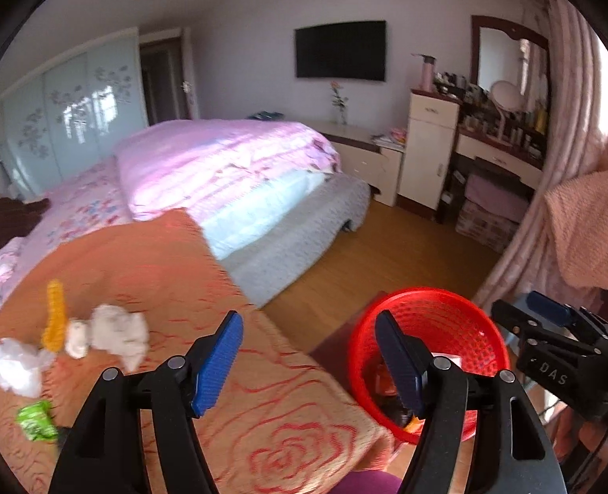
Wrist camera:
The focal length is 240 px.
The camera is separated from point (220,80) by 2.70 m.
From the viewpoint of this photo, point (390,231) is 1.32 m away.
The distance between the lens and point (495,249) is 1.15 m.
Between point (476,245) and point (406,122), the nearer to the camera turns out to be point (476,245).
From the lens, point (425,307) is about 0.30 m away.
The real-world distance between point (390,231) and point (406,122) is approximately 0.91 m.
